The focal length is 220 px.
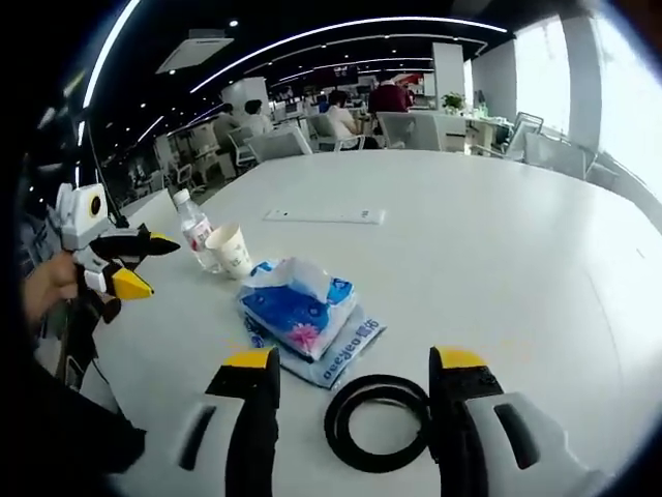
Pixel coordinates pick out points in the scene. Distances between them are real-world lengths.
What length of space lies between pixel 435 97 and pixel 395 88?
7.929 ft

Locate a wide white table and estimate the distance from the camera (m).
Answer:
[497,238], 0.362 m

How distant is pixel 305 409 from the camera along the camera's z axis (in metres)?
0.193

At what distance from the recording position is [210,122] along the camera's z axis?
137.91 inches

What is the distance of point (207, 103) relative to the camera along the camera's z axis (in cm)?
338.0

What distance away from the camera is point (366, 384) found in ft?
0.647

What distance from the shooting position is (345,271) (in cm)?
35.2

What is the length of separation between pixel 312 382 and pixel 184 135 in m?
5.406

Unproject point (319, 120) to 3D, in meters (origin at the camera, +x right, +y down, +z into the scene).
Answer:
(-0.348, -1.583, 2.279)

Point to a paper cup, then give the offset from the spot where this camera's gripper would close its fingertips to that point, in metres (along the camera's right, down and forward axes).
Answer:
(230, 250), offset (-0.217, -0.059, 0.215)

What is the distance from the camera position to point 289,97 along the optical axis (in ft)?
10.366

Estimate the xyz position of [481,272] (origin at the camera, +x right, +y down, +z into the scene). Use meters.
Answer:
(0.216, 0.034, 0.307)

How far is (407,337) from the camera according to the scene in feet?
0.821

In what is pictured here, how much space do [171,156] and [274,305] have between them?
5138mm

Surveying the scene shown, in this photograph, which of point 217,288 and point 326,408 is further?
point 217,288

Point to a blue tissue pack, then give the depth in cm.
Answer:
[300,309], 24.8 cm

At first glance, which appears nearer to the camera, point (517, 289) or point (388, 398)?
point (388, 398)

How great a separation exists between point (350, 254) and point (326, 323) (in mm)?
169

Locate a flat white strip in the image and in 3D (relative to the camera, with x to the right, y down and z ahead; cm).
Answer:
(323, 215), at (-5.7, -8.4, 50.0)

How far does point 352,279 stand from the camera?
337 millimetres

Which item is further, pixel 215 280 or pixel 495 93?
pixel 495 93

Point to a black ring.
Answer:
(378, 421)
